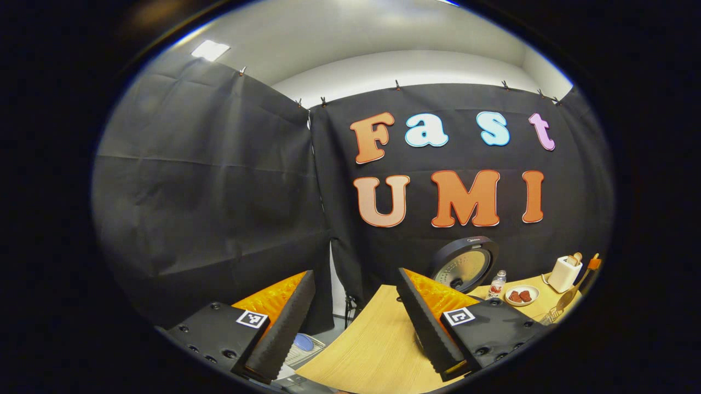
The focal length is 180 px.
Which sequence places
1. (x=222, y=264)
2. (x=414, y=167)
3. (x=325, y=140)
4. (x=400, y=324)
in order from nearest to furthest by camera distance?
(x=222, y=264) → (x=400, y=324) → (x=414, y=167) → (x=325, y=140)

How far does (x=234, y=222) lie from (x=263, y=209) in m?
0.167

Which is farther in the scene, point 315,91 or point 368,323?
point 315,91

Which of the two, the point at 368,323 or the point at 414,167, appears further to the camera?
the point at 414,167

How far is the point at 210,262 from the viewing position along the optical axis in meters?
0.407

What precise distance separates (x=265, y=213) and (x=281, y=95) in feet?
2.696

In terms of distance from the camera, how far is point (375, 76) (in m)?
0.952

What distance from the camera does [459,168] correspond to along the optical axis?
0.746 metres

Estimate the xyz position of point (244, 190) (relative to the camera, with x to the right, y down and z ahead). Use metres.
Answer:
(-0.427, -0.037, 0.609)

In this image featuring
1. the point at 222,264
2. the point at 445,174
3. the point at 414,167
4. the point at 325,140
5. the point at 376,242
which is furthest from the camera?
the point at 325,140

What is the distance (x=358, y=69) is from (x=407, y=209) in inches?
48.78

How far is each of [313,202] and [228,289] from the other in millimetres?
736

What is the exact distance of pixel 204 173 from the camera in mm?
447

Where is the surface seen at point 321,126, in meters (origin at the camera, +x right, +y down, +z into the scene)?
(-0.204, -0.570, 1.113)

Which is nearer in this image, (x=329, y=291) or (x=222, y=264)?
(x=222, y=264)

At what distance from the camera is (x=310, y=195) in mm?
1030

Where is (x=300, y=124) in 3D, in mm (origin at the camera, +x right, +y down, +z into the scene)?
(-336, -560, 1032)

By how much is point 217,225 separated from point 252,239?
167 mm

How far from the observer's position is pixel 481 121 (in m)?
0.666

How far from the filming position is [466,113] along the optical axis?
27.64 inches

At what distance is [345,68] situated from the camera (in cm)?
105.8

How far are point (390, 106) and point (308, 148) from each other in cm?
60.5

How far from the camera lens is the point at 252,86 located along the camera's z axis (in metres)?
0.627
